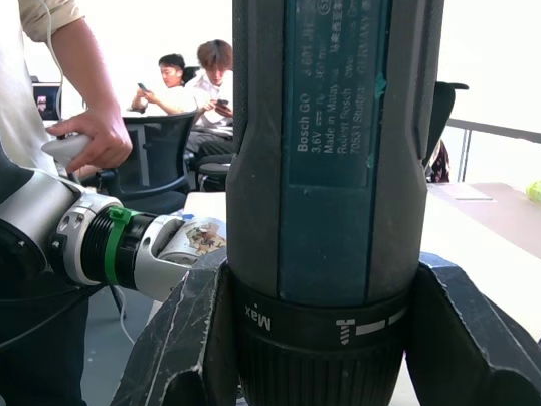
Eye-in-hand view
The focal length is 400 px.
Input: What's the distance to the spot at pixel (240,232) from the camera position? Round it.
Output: 7 centimeters.
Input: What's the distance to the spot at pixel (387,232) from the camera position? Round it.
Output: 7 centimeters.
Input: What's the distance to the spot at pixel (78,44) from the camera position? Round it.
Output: 69 centimeters.
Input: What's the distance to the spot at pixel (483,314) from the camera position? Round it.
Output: 6 centimeters.
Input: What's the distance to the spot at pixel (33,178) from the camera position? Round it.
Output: 28 centimeters.
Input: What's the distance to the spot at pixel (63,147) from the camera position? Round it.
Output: 62 centimeters.
